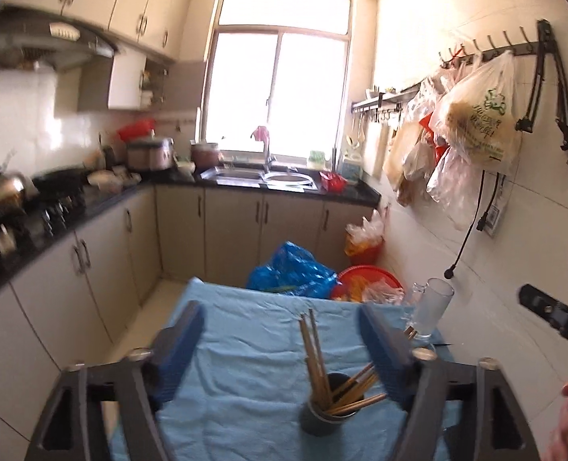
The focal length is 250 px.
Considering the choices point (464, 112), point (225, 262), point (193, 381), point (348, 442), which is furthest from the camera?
point (225, 262)

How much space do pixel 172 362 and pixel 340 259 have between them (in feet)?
5.206

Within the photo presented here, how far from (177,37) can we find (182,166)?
3.705 ft

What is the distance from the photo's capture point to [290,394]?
14.72 inches

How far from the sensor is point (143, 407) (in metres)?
0.052

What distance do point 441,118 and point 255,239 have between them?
1263mm

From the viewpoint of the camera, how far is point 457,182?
24.54 inches

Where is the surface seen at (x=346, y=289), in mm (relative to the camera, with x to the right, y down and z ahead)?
(239, 224, 904)

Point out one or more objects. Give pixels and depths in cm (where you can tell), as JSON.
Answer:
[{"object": "stove", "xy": [55, 204]}, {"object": "clear glass mug", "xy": [430, 308]}, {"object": "blue cloth", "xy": [235, 356], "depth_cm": 44.0}, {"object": "dark cup", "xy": [326, 413], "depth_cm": 26.2}, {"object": "sink", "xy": [260, 178]}, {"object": "blue plastic bag", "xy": [292, 270], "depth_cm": 98.0}]

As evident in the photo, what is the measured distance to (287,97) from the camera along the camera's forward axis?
5.852ft

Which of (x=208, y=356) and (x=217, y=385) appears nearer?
(x=217, y=385)

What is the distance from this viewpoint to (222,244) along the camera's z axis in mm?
1581

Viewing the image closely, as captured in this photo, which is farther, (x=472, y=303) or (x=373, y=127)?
(x=373, y=127)

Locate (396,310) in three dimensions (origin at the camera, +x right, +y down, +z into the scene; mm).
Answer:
(322, 228, 630)

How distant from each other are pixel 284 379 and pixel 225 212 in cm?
121.6

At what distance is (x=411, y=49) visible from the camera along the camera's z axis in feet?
3.000

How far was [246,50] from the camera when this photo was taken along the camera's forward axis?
1625 mm

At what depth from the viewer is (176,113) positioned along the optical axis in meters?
1.716
